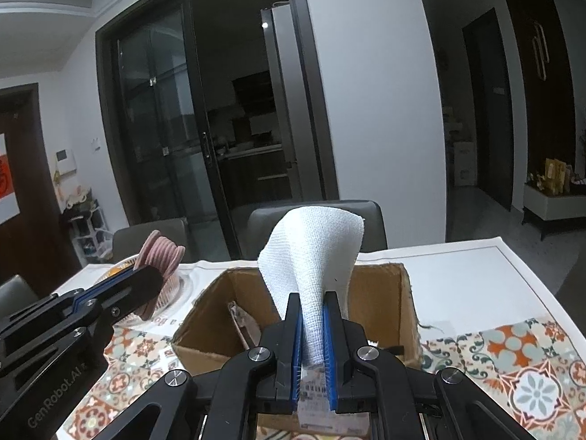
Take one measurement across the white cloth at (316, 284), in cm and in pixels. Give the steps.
Real span ≈ 4.3 cm
Opposite edges: (262, 274), (347, 291)
Apparent span = √((347 - 262)² + (291 - 274)²) = 87 px
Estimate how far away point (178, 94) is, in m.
1.426
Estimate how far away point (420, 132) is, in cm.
122.6
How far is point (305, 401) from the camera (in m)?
0.212
